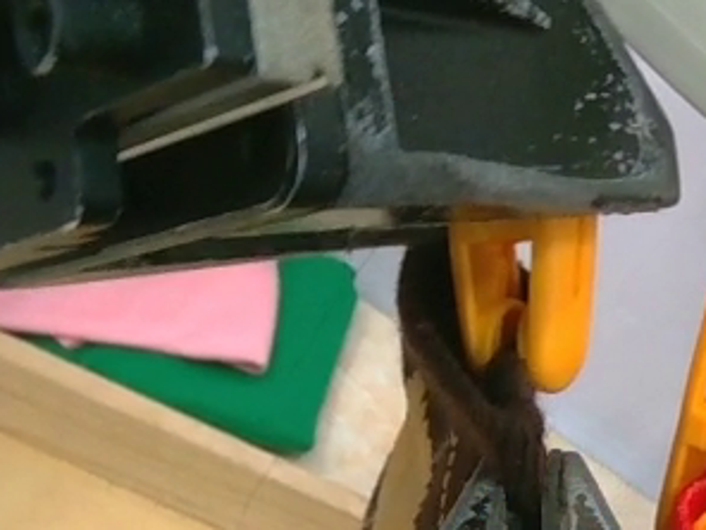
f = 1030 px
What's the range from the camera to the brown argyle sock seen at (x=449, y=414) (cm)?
14.8 centimetres
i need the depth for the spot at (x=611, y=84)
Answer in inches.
5.2 inches
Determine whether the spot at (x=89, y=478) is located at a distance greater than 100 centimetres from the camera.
nope
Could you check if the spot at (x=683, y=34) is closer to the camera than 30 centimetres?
yep
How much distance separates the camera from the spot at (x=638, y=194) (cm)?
13.2 centimetres
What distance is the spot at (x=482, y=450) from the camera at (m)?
0.139 metres
